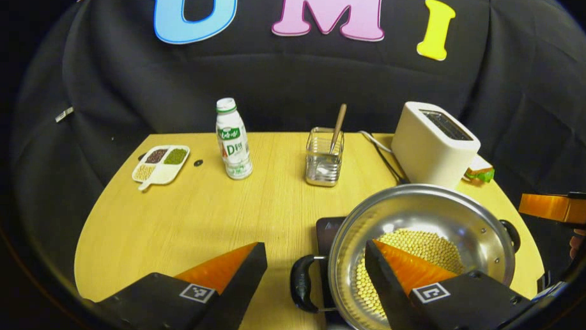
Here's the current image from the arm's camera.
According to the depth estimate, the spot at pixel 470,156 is 28.4 centimetres from the camera.
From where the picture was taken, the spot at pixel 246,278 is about 10.7 centimetres away.
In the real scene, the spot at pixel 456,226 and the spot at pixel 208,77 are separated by 78.1 centimetres, point to point.
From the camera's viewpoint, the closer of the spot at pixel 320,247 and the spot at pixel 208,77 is the spot at pixel 320,247.
